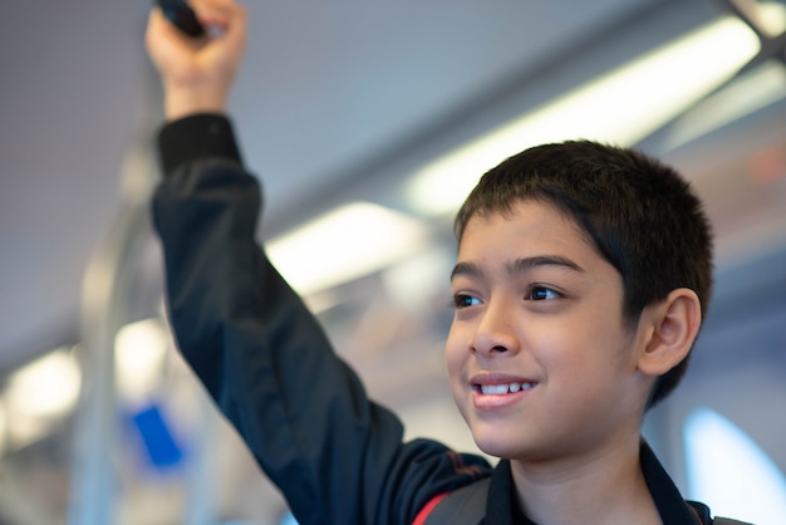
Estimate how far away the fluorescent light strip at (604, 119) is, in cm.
142.7
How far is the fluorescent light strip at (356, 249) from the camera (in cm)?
210.2
